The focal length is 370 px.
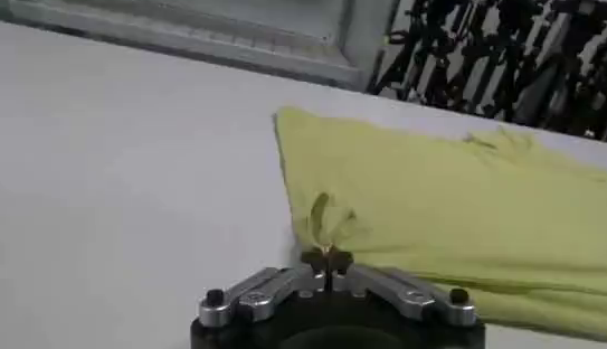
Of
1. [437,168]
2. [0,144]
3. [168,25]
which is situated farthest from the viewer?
[168,25]

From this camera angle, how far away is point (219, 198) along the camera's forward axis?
27.3 centimetres

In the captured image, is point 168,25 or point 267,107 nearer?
point 267,107

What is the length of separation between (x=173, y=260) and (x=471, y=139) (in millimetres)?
453

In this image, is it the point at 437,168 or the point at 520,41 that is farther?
the point at 520,41

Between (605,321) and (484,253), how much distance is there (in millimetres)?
79

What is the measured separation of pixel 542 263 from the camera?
0.927ft

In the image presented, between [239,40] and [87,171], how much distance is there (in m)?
0.887

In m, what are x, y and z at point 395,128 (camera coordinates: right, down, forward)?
(0.124, -0.063, 0.501)

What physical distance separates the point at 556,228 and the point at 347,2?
1.142m

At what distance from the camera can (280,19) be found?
130.1 centimetres

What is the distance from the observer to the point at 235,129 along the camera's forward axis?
0.385m

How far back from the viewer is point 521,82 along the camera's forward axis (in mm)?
1428

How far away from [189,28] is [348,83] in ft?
1.595

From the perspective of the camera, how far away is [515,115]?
147.0 cm

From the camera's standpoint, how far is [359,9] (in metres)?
1.141

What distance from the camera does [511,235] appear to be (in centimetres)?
31.4

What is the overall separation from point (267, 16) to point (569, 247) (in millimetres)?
1210

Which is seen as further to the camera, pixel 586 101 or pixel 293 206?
pixel 586 101

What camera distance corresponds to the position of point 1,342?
152 mm

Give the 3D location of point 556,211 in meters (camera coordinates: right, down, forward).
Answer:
(0.258, 0.038, 0.376)

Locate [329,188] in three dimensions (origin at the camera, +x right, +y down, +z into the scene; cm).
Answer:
(2.1, 1.2, 31.3)

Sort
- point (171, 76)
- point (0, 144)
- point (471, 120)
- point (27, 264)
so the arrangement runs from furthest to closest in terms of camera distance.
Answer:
point (471, 120), point (171, 76), point (0, 144), point (27, 264)
